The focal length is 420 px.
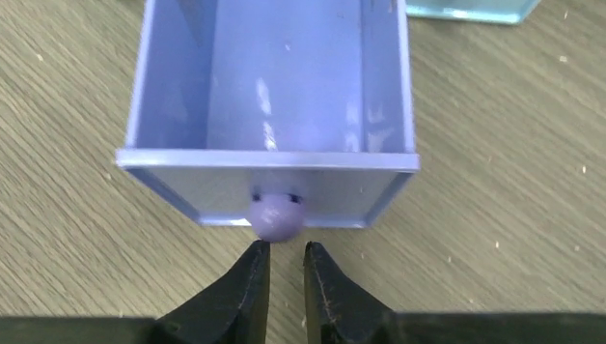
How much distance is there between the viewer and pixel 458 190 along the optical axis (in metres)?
0.18

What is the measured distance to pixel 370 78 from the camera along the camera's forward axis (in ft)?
0.55

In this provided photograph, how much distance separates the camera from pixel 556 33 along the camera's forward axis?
20.4 centimetres

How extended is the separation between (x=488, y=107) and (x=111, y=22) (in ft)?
0.60

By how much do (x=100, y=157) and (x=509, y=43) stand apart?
7.71 inches

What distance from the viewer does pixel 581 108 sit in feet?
0.63

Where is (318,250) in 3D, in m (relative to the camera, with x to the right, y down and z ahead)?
(0.005, 0.025, 0.132)

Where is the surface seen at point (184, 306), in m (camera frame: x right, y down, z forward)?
(-0.025, 0.028, 0.085)

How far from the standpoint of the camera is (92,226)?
0.17m

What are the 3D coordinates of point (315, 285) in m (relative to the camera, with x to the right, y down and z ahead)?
(0.003, 0.028, 0.101)

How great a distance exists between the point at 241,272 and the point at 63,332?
0.253 ft

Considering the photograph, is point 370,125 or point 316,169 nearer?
point 316,169

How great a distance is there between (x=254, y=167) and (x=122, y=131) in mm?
111

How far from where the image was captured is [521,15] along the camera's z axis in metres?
0.20

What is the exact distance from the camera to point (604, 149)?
7.29 inches

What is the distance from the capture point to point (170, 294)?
0.17 metres

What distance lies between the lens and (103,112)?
0.19 meters

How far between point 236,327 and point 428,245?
0.385 feet

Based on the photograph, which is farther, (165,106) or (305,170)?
(165,106)

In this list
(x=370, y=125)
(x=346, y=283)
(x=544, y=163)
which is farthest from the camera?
(x=544, y=163)

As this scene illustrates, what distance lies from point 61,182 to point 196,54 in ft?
0.27

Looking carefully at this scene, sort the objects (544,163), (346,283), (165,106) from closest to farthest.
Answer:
(346,283) < (165,106) < (544,163)

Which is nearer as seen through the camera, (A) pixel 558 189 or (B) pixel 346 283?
(B) pixel 346 283
